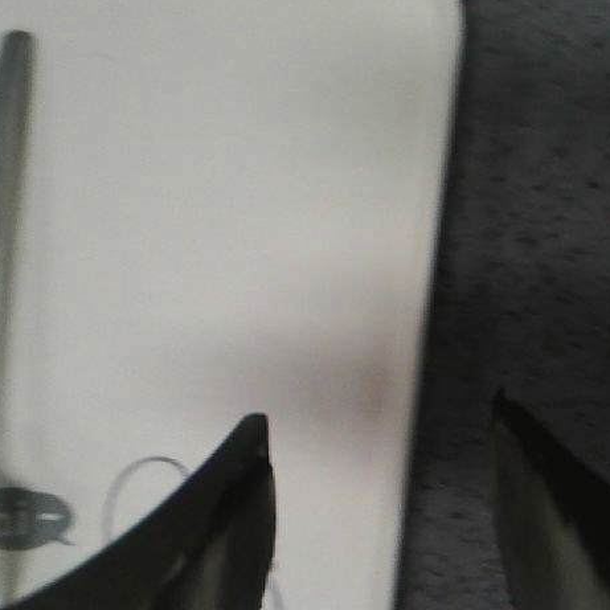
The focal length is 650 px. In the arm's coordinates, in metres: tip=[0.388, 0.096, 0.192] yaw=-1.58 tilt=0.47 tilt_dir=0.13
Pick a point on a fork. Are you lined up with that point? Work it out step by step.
Fork: at (9, 103)
Where the gripper would land: (400, 416)
Offset right in the picture ≈ -0.115 m
Offset up in the picture ≈ 0.095 m
Picture right, in the arm's axes = (cos(yaw), sin(yaw)) = (cos(-1.58), sin(-1.58)) = (-0.009, -1.000)
Picture up, in the arm's axes = (-sin(yaw), cos(yaw)) = (1.000, -0.009)
Move = offset right × picture right + offset up × picture up = -0.115 × (-0.009, -1.000) + 0.095 × (1.000, -0.009) = (0.096, 0.114) m
Goal = tip + move = (0.388, 0.096) + (0.096, 0.114) = (0.484, 0.210) m
Distance to move = √(0.096² + 0.114²) = 0.149 m
Lined up (within 0.02 m)? 0.149 ≥ 0.02, so no
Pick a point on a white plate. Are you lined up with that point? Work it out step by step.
White plate: at (238, 132)
Where the gripper would land: (400, 416)
Offset right in the picture ≈ -0.046 m
Offset up in the picture ≈ 0.084 m
Picture right, in the arm's axes = (cos(yaw), sin(yaw)) = (cos(-1.58), sin(-1.58)) = (-0.009, -1.000)
Picture up, in the arm's axes = (-sin(yaw), cos(yaw)) = (1.000, -0.009)
Move = offset right × picture right + offset up × picture up = -0.046 × (-0.009, -1.000) + 0.084 × (1.000, -0.009) = (0.084, 0.045) m
Goal = tip + move = (0.388, 0.096) + (0.084, 0.045) = (0.472, 0.141) m
Distance to move = √(0.084² + 0.045²) = 0.095 m
Lined up (within 0.02 m)? 0.095 ≥ 0.02, so no
